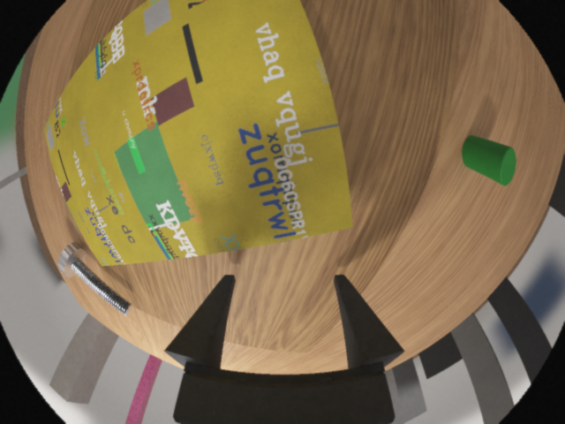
The cylinder seen at (x=481, y=160) is how far from the camera? No need to be exact. Answer: ~65 millimetres
Which object lies further away from the lens, the book seen at (x=200, y=133) or the bolt seen at (x=90, y=276)? Answer: the bolt
Can you tell how far the surface at (x=464, y=228) is from the camera? No need to be exact. Answer: ~110 millimetres
